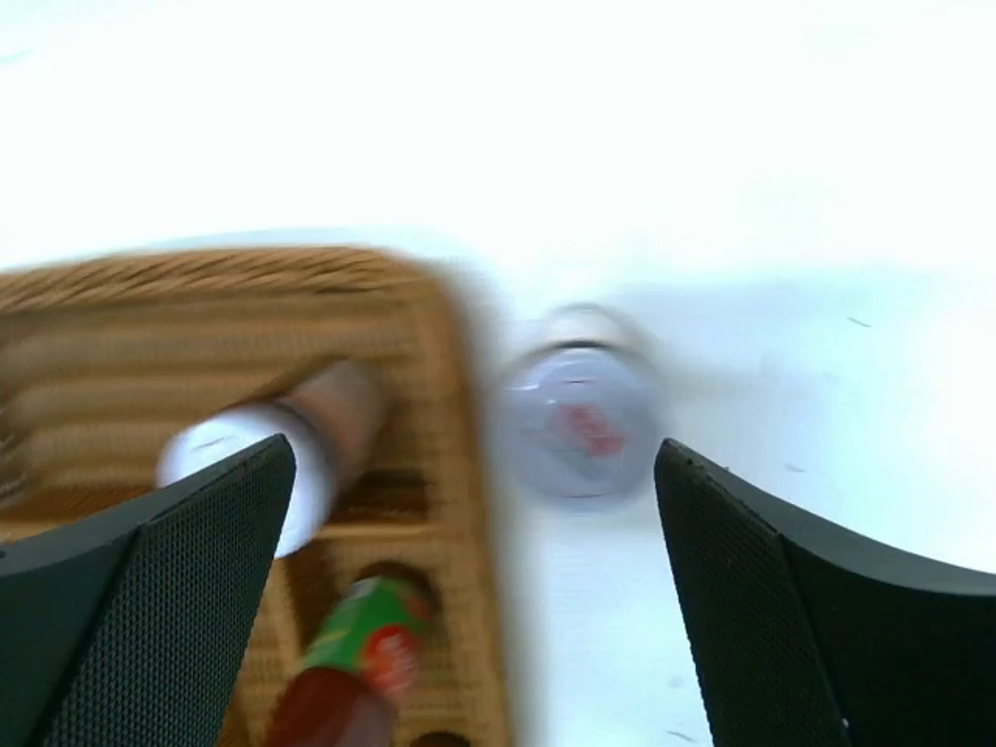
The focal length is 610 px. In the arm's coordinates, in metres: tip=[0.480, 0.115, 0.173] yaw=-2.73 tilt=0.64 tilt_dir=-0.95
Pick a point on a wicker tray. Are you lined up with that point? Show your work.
Wicker tray: pixel (126, 349)
Spot straight below the gripper: (515, 370)
Gap right in the picture: about -0.224 m
Gap up in the picture: about -0.017 m (measured parallel to the ground, though from here the point appears above the landing spot)
Picture right, in the arm's axes = (cos(yaw), sin(yaw)) = (cos(-2.73), sin(-2.73)) = (-0.916, -0.400)
Picture up, in the arm's axes = (-sin(yaw), cos(yaw)) = (0.400, -0.916)
Move = gap right * picture right + gap up * picture up = -0.224 * (-0.916, -0.400) + (-0.017) * (0.400, -0.916) = (0.198, 0.105) m
New position = tip + move = (0.480, 0.115) + (0.198, 0.105) = (0.678, 0.220) m
Distance to move = sqrt(0.198^2 + 0.105^2) = 0.224 m
Lined up (within 0.02 m)? 0.224 >= 0.02, so no
